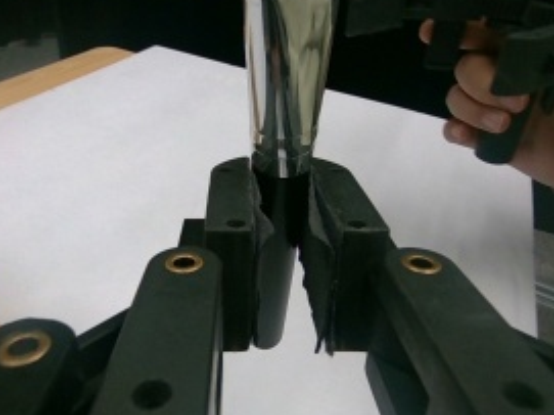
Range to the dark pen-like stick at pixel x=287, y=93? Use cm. 7.0
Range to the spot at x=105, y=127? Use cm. 43.3
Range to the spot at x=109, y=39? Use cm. 134.1
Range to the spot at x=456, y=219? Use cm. 37.5
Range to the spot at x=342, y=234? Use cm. 6.5
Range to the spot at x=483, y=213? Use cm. 38.6
